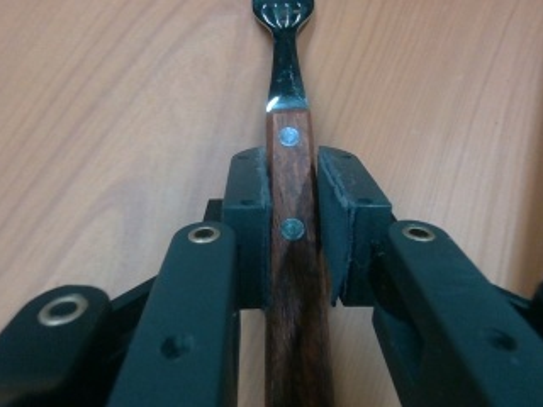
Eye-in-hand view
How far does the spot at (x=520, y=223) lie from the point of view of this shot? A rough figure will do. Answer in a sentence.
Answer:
The camera's distance to the spot at (x=520, y=223) comes out to 11 cm.
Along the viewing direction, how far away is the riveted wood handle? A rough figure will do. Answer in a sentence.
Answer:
The distance from the camera to the riveted wood handle is 9 cm.
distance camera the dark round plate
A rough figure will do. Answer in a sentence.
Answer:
I can't see the dark round plate here.
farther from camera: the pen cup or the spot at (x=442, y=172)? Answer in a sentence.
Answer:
There isn't a pen cup in this view.
